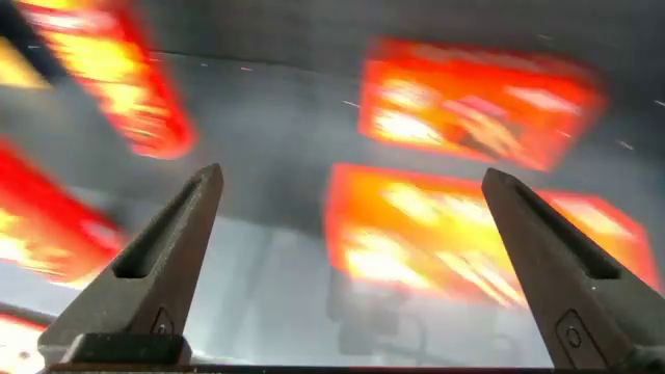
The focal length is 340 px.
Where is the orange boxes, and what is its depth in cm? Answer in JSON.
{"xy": [478, 88], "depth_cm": 32.0}
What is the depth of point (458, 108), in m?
0.342
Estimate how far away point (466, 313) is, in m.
0.293
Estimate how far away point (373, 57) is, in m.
0.349
